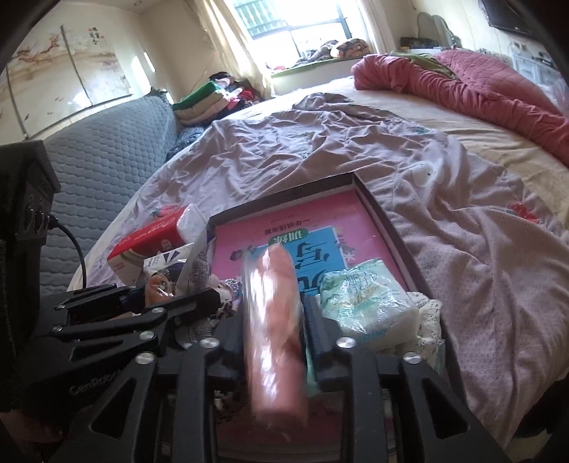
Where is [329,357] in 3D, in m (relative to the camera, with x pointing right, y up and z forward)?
(0.018, -0.042, 0.071)

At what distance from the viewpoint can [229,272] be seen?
26.6 cm

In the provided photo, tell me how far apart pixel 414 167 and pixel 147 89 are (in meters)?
2.398

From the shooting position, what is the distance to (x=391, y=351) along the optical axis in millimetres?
97

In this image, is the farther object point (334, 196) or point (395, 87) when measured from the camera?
point (395, 87)

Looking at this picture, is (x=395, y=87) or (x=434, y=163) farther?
(x=395, y=87)

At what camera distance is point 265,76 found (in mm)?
2003

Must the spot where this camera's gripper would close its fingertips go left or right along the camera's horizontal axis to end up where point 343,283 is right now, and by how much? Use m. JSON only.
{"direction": "right", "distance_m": 0.041}

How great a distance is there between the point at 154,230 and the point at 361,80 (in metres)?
1.115

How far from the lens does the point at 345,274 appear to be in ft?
0.487

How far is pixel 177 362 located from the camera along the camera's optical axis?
0.066m

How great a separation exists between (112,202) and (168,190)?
1.533 feet

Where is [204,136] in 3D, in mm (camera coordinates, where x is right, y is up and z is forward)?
(-276, 386, 695)

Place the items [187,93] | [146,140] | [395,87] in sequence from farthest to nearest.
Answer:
[187,93] → [146,140] → [395,87]

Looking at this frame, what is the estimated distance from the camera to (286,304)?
10.1cm

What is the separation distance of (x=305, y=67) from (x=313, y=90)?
1586 millimetres

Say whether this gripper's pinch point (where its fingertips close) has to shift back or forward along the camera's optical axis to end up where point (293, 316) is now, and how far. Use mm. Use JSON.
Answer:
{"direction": "back", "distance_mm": 32}

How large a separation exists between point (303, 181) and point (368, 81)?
88.7 centimetres

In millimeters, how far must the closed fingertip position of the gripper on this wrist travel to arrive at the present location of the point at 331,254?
118

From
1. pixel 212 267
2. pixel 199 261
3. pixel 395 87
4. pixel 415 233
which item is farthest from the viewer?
pixel 395 87

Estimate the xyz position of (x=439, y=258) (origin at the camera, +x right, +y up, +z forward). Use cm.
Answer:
(14.2, -1.3, 15.9)

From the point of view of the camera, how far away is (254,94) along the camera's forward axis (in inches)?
82.69

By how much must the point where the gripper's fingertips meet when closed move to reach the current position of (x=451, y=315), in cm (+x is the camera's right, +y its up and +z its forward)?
(13.8, -2.2, 0.3)

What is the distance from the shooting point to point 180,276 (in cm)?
13.5

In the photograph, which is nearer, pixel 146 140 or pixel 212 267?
pixel 212 267

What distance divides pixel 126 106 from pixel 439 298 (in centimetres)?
176.1

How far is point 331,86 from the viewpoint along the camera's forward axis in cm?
117.2
